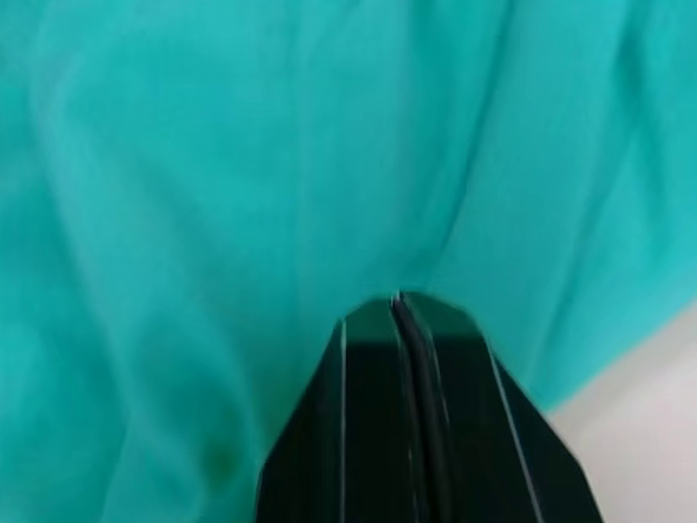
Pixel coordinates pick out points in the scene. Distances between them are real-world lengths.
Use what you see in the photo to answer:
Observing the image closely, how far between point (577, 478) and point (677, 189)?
0.186 feet

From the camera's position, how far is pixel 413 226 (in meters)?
0.10

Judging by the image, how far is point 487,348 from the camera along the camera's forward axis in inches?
2.90

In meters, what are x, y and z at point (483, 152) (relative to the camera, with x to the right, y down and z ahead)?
(0.021, -0.017, 0.100)

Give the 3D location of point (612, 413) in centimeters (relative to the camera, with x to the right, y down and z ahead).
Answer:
(4.2, 2.4, 10.2)

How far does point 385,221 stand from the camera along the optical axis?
0.332ft

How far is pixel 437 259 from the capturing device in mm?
101

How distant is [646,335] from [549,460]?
51 mm

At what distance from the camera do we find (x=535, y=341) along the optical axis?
98mm

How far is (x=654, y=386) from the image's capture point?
10.3 centimetres

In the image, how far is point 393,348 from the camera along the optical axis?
73mm

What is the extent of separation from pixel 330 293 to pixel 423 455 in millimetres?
40

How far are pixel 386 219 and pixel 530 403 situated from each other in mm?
42

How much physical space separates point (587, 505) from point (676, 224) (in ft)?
0.19

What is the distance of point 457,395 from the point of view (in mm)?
67

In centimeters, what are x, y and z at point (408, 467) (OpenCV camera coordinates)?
(0.6, 1.9, 6.0)

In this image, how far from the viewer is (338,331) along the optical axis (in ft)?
0.26

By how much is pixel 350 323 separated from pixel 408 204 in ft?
0.09
